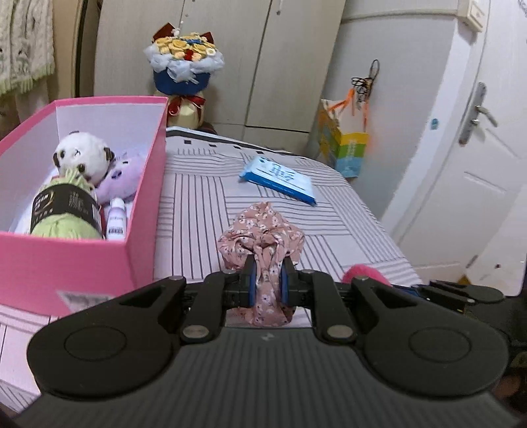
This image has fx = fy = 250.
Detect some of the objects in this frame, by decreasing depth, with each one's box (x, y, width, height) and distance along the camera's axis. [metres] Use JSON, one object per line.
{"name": "wooden wardrobe", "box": [94, 0, 251, 154], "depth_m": 0.938}
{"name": "white door", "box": [246, 0, 99, 132], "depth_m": 0.910}
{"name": "white door", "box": [181, 0, 89, 125], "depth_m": 0.820}
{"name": "colorful paper bag", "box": [317, 89, 52, 89], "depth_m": 0.751}
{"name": "white door", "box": [94, 0, 90, 95], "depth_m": 0.673}
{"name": "blue wipes packet", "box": [239, 156, 77, 49], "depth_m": 0.385}
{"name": "purple plush toy", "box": [95, 156, 50, 49], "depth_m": 0.263}
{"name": "white glue bottle", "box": [106, 198, 21, 43], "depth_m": 0.240}
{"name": "panda plush toy", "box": [53, 131, 62, 56], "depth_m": 0.222}
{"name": "green yarn ball", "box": [30, 170, 72, 69], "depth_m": 0.144}

